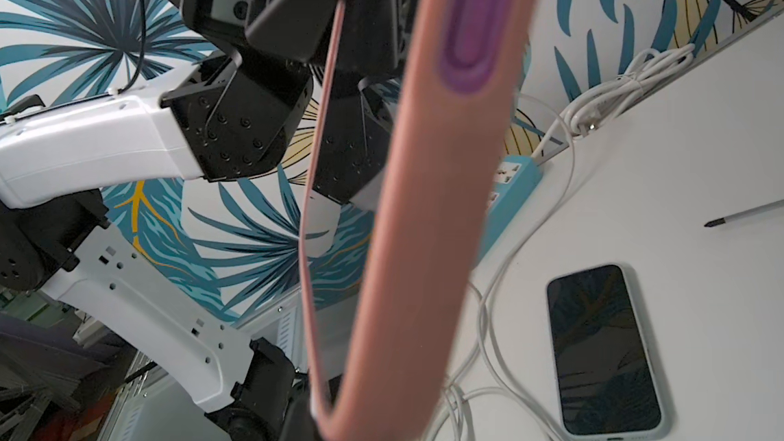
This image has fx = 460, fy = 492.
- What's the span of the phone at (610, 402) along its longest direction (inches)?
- It comes to about 5.7 inches.
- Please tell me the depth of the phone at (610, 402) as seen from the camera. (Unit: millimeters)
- I'd estimate 360 millimeters.
